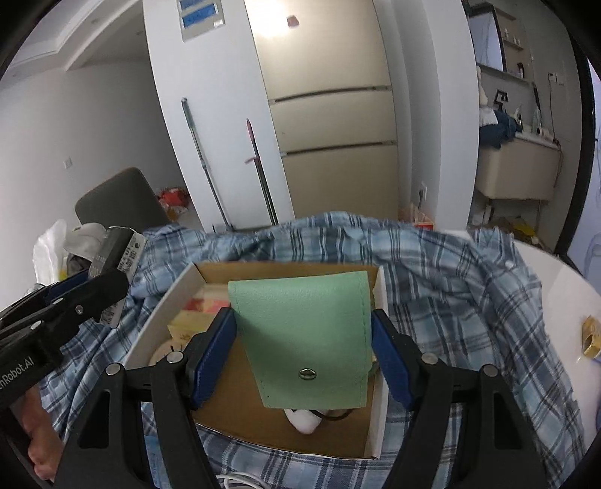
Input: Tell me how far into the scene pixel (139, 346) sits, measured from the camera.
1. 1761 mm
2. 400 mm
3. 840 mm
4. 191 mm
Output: 4
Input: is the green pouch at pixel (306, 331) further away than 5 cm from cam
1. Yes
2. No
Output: 1
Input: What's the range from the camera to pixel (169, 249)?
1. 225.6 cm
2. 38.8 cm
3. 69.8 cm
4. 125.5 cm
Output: 2
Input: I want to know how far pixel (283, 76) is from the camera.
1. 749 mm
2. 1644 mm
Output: 1
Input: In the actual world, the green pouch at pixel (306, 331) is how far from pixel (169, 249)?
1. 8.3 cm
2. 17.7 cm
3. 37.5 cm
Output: 3
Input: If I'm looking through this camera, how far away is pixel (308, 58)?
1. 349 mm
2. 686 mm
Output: 2
